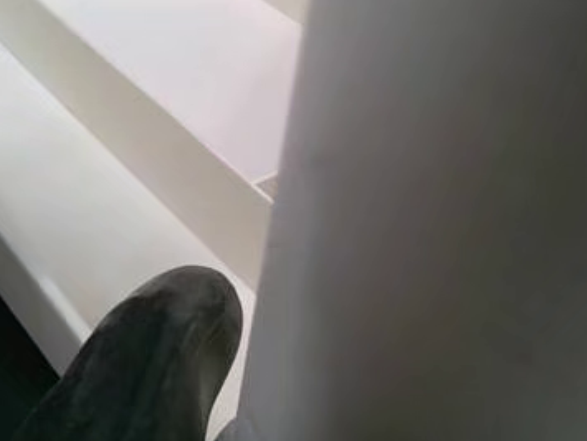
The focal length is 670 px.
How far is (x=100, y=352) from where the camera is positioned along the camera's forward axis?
69 mm

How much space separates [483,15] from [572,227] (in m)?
0.02

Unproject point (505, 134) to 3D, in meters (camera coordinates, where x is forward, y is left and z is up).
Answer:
(0.051, -0.016, 0.007)

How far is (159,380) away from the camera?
0.07m

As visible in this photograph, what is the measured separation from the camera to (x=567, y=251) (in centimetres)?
5.2

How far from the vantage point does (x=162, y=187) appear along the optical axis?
0.17 metres

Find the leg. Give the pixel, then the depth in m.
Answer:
(554, 203), 0.051 m

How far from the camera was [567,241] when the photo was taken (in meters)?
0.05

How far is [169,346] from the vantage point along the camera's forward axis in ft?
0.23

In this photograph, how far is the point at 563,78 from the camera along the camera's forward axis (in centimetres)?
4.7

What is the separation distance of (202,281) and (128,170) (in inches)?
3.87

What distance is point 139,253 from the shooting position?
0.514ft

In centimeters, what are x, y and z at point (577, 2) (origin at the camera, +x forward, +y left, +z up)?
(4.6, -2.0, 1.5)

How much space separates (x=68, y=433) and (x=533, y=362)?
4.1 centimetres
